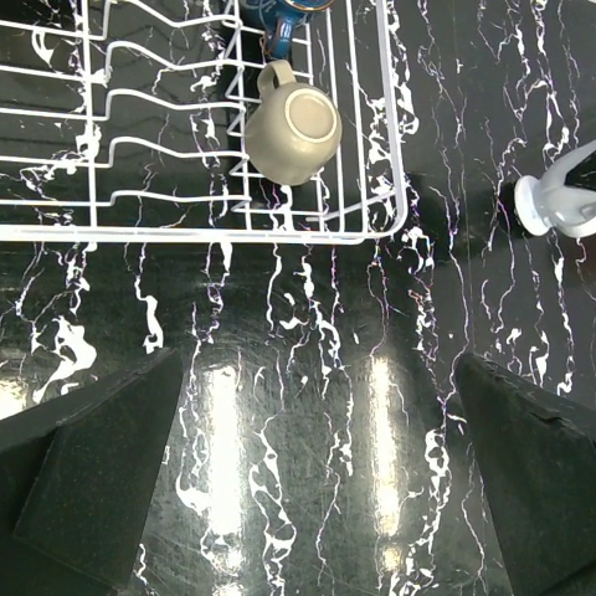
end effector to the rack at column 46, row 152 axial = 216mm
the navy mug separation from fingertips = 309mm
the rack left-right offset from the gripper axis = 196mm to the left
